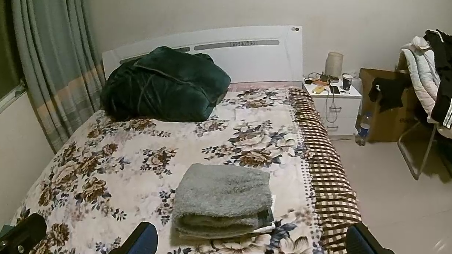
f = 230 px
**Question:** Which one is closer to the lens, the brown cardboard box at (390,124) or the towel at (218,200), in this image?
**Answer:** The towel

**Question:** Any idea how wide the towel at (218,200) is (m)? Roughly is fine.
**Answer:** 0.30 meters

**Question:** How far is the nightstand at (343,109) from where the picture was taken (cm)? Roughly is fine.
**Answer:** 177 centimeters

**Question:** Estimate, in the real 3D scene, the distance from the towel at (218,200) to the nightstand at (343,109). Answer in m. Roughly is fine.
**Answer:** 1.51 meters

